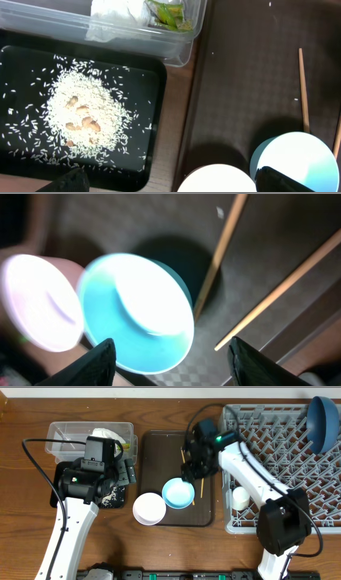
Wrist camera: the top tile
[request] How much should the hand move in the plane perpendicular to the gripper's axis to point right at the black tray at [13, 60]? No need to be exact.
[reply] 10 inches left, then 0 inches up
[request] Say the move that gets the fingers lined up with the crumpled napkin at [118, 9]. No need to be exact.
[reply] 3 inches left, then 3 inches up
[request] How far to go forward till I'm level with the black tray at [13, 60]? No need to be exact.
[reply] 9 inches
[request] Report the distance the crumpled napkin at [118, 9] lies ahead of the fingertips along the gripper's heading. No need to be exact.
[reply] 10 inches
